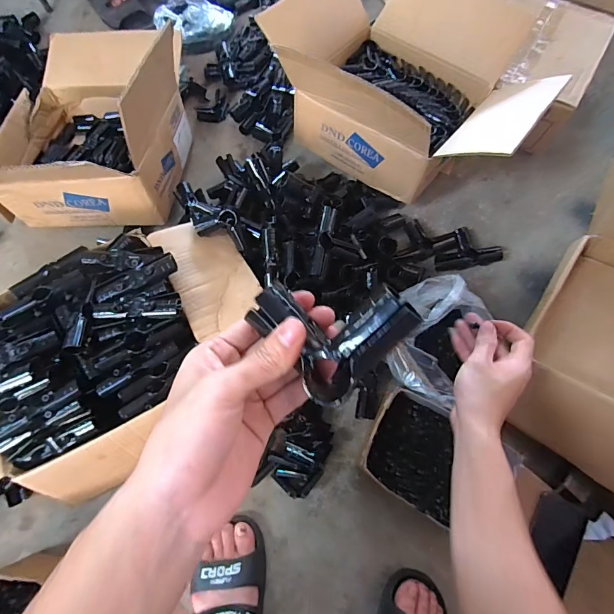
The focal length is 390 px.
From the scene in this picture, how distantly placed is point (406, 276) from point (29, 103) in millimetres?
871

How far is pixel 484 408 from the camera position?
0.42 metres

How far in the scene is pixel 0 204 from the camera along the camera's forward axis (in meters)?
0.79

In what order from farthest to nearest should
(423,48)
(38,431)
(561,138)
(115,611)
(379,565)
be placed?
1. (561,138)
2. (423,48)
3. (379,565)
4. (38,431)
5. (115,611)

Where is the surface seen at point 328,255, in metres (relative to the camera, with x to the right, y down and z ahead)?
(0.035, -0.088, 0.655)

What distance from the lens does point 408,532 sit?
665 mm

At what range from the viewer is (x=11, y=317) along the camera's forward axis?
596 mm

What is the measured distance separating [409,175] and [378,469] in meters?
0.53

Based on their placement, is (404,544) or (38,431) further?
(404,544)

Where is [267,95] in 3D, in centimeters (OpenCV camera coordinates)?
(-9.5, -51.5, 91.7)

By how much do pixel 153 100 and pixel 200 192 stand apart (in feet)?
0.64

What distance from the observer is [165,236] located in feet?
2.28

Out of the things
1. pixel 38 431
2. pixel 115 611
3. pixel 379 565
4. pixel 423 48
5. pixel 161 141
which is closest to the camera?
pixel 115 611

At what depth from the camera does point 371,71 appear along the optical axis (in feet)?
2.77

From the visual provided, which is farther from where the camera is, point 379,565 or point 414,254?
point 414,254

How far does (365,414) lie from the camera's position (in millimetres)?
697

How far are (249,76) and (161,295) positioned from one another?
670 millimetres

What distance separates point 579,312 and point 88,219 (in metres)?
0.96

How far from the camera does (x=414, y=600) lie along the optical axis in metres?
0.59

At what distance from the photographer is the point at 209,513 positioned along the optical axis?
0.22 m

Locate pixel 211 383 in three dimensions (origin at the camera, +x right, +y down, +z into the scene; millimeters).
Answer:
(-52, 41, 215)

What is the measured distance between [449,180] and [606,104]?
0.53m

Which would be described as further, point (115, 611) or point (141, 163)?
point (141, 163)
